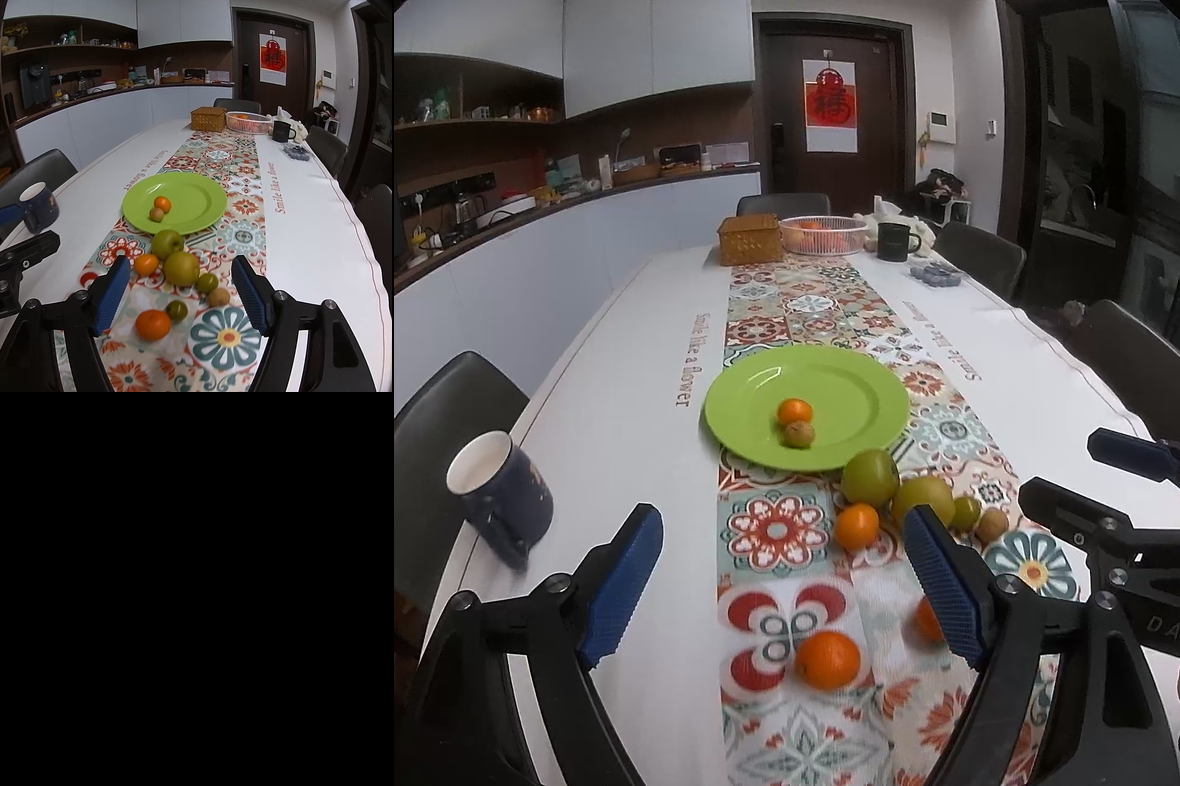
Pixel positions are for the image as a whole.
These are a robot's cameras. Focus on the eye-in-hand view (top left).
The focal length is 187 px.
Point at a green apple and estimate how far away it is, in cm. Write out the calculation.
Position in the image: (167, 243)
Endpoints: (150, 252), (181, 235)
Apparent size = √((181 - 150)² + (252 - 235)²) = 35 px
Actual size ≈ 5.4 cm
Distance from the camera = focal length · actual size / apparent size = 187 · 5.4 / 35 = 28.9 cm
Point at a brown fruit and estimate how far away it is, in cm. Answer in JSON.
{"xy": [156, 214], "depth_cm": 34.9}
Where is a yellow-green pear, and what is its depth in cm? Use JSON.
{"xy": [181, 268], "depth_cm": 23.4}
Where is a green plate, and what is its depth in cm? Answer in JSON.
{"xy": [196, 193], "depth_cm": 43.3}
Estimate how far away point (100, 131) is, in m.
1.266
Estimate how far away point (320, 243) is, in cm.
29.2
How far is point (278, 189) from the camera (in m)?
0.449
